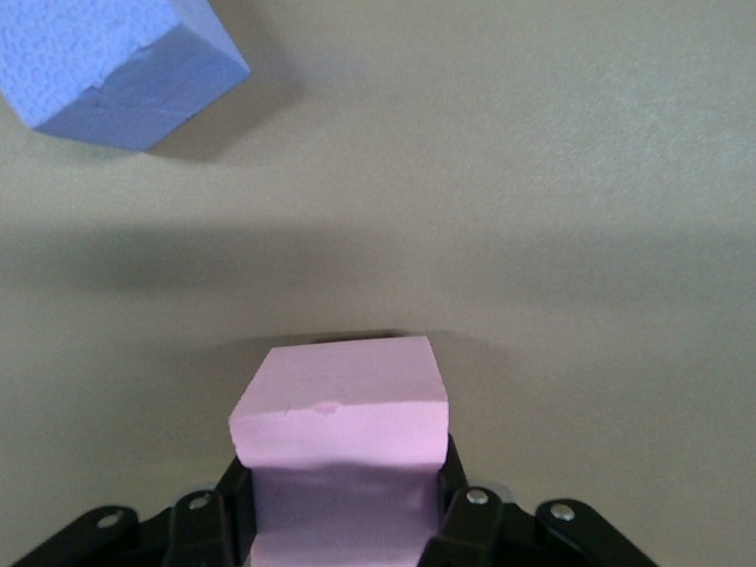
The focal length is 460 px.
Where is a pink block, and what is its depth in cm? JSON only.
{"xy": [339, 424], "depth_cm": 12.3}
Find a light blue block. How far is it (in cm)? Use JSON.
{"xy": [98, 71], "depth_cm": 12.8}
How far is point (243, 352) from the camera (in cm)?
20.6
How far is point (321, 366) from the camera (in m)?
0.15
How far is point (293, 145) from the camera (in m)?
0.19
